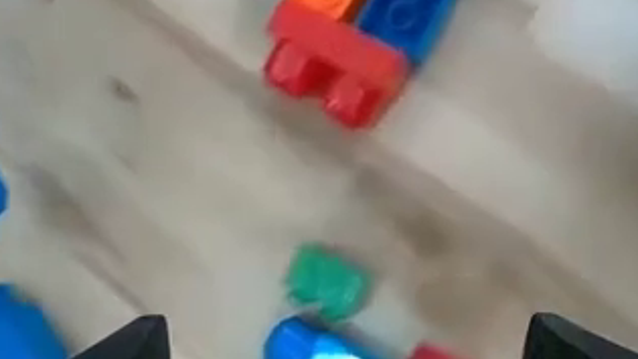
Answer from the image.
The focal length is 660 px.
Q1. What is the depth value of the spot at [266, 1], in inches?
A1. Estimated at 13.6 in.

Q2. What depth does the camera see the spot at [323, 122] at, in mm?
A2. Looks like 327 mm.

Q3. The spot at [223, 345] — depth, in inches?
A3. It's roughly 12.6 in from the lens.

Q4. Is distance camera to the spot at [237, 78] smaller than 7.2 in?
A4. no

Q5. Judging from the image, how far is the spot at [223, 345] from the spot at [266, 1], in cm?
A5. Somewhere around 17.6 cm.

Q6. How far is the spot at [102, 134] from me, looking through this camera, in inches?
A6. About 13.9 in from the camera.

